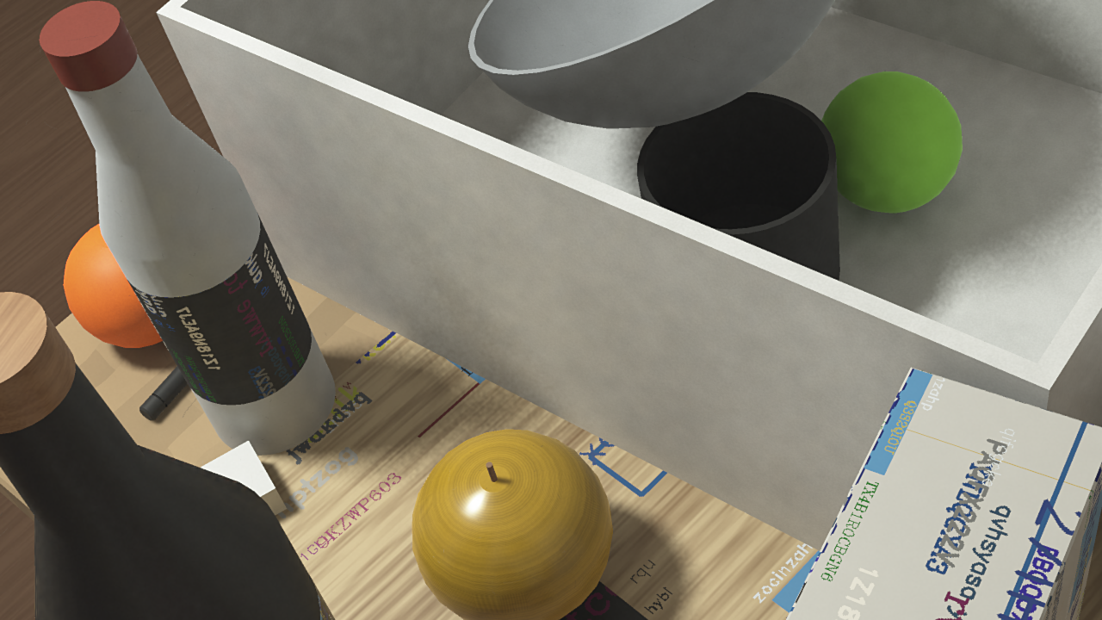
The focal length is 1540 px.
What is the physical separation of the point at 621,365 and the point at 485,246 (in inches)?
2.86

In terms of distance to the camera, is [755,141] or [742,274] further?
[755,141]

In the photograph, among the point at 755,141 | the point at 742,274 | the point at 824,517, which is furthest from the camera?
the point at 755,141

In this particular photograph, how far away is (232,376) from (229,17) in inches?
6.24

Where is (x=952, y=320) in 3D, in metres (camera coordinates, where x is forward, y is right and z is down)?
(0.689, 0.180, 0.005)

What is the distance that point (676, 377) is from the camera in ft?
1.968

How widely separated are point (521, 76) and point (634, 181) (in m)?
0.152

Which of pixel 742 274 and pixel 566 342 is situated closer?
pixel 742 274

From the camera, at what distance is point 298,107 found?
24.97 inches

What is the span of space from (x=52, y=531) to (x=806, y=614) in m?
0.205

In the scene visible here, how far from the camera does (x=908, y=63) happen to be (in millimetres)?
797

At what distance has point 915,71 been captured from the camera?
2.600 feet

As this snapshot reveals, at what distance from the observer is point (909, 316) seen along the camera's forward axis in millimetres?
486

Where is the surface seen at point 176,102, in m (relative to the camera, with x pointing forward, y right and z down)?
(1.920, -0.468, -0.260)

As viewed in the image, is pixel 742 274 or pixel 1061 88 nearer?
pixel 742 274

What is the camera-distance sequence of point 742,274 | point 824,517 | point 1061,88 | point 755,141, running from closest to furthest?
point 742,274
point 824,517
point 755,141
point 1061,88

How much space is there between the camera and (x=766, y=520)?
0.641 meters

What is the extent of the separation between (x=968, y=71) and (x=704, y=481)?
0.280 metres

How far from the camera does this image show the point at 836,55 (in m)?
0.810

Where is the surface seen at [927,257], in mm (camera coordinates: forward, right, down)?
(714, 175, -24)

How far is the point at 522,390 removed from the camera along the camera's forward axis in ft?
2.296

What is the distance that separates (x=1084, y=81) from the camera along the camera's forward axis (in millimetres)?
762

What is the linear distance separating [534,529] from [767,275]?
5.55 inches
